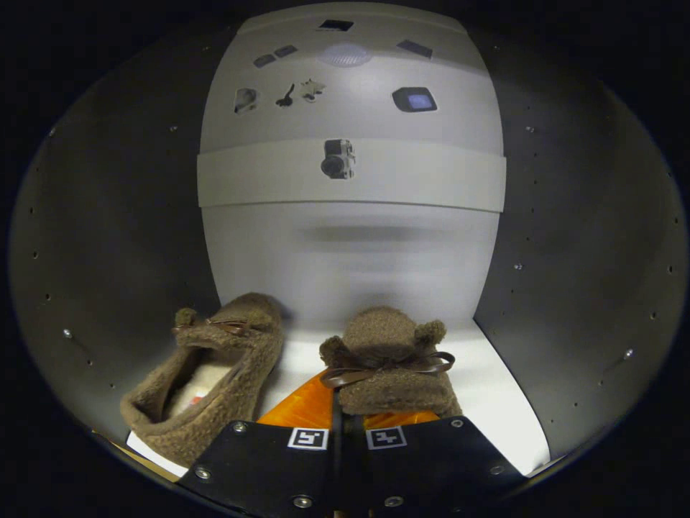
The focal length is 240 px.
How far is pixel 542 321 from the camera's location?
0.137 m

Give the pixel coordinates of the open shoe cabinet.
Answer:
[116,237]

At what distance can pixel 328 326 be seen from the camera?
0.266 m

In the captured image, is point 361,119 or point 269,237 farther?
point 269,237

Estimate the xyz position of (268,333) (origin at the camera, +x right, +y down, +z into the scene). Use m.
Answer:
(-0.064, 0.070, 0.180)

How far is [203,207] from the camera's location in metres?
0.224

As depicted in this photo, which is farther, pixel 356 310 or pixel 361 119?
pixel 356 310

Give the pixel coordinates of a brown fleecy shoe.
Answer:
(216,374)

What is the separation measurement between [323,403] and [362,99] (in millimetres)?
280

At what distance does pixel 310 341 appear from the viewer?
242mm

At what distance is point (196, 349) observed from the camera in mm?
152

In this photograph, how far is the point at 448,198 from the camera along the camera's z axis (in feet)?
0.695

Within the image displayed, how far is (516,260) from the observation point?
186 mm

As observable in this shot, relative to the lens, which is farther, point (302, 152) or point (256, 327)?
point (302, 152)

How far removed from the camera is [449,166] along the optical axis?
20.1 cm

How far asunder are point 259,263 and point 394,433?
0.228 m

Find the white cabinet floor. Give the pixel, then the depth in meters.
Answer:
(497, 403), 0.136 meters

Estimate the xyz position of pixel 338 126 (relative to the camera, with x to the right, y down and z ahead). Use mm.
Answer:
(-6, -148, 195)

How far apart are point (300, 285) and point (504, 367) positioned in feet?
0.809

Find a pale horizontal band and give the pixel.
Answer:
[453,183]

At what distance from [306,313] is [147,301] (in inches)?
6.98
